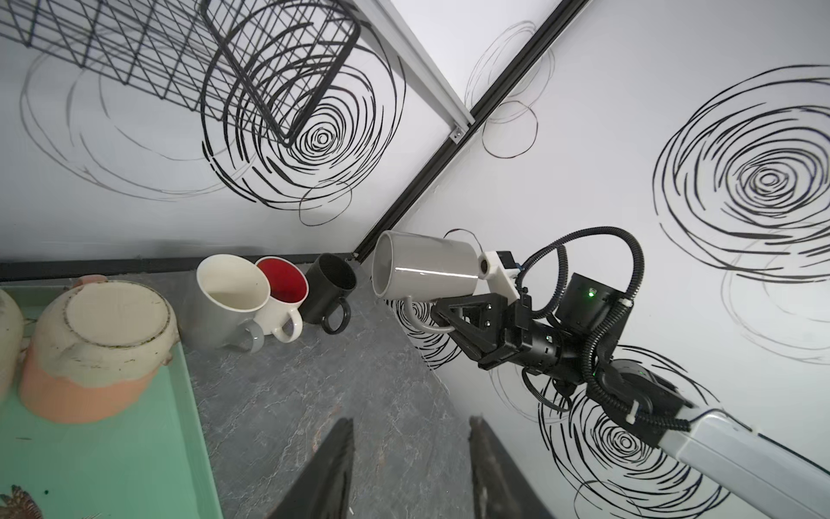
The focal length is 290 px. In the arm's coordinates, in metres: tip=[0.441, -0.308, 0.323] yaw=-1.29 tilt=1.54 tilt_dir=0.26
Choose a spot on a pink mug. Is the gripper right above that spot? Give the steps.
Pink mug: at (98, 351)
Where the gripper would land: below the image
Error right in the image ≈ -0.139 m
Error up in the image ≈ 0.107 m
Image right, in the arm's axes = (cos(yaw), sin(yaw)) = (cos(-1.29), sin(-1.29)) = (0.277, -0.961)
Image up, in the arm's axes = (-sin(yaw), cos(yaw)) = (0.961, 0.277)
Move = error right · image right + error up · image up = -0.139 · (0.277, -0.961) + 0.107 · (0.961, 0.277) = (0.064, 0.163) m
Target = tip + move = (0.441, -0.308) + (0.064, 0.163) = (0.505, -0.145) m
Distance to move = √(0.064² + 0.163²) = 0.175 m
Lined up (within 0.02 m)? 0.175 ≥ 0.02, so no
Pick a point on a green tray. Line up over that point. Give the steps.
Green tray: at (112, 472)
Where the gripper would land: below the image
Error right in the image ≈ -0.084 m
Error up in the image ≈ 0.079 m
Image right, in the arm's axes = (cos(yaw), sin(yaw)) = (cos(-1.29), sin(-1.29)) = (0.277, -0.961)
Image up, in the arm's axes = (-sin(yaw), cos(yaw)) = (0.961, 0.277)
Move = error right · image right + error up · image up = -0.084 · (0.277, -0.961) + 0.079 · (0.961, 0.277) = (0.053, 0.103) m
Target = tip + move = (0.441, -0.308) + (0.053, 0.103) = (0.494, -0.205) m
Distance to move = √(0.053² + 0.103²) = 0.116 m
Lined up already (within 0.02 m)? 0.116 ≥ 0.02, so no
